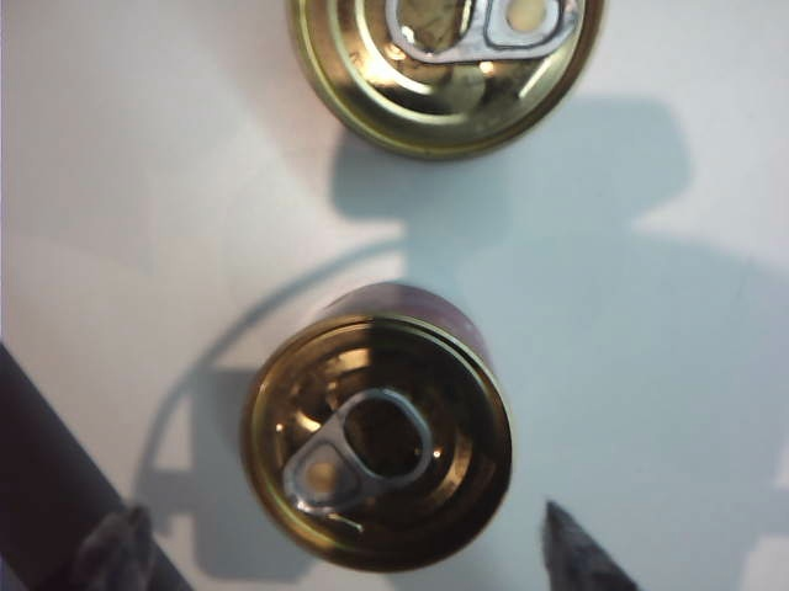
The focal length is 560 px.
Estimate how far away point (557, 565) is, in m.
0.090
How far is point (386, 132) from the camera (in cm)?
10.2
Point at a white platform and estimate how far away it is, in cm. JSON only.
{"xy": [190, 203], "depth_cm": 14.4}
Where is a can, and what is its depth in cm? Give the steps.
Position in the image: (376, 442)
Opposite edges: (247, 476), (498, 391)
Apparent size = sqrt((498 - 247)**2 + (476 - 391)**2) = 265 px
True size ~ 5.3 cm
Depth = focal length * true size / apparent size = 560 * 5.3 / 265 = 11.2 cm
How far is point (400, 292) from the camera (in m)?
0.140
